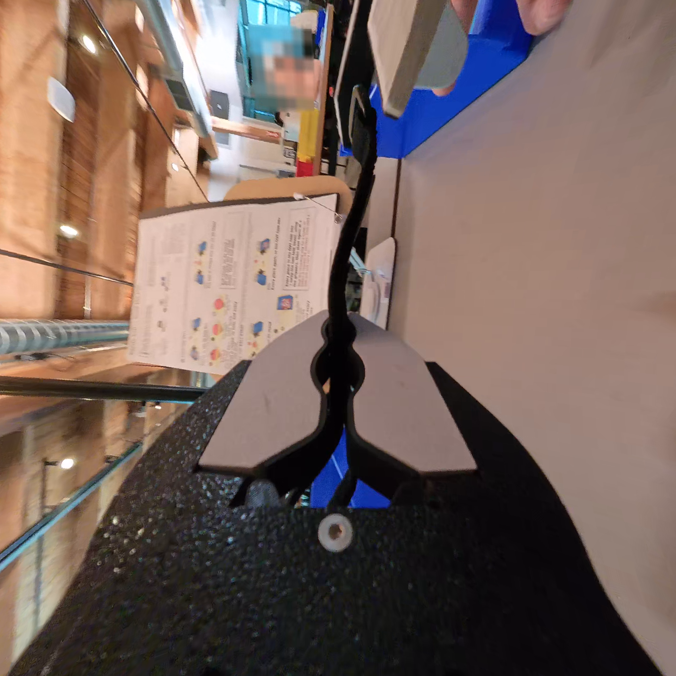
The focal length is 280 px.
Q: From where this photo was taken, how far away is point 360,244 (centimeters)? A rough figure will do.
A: Close to 163cm.
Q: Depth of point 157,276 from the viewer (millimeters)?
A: Depth: 543mm.
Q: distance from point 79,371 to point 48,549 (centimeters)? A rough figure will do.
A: Roughly 242cm in a straight line.
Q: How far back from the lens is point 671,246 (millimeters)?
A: Roughly 126mm.
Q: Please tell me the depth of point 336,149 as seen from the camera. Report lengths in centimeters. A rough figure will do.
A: It's 174cm away.
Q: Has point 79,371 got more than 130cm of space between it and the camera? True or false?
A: True
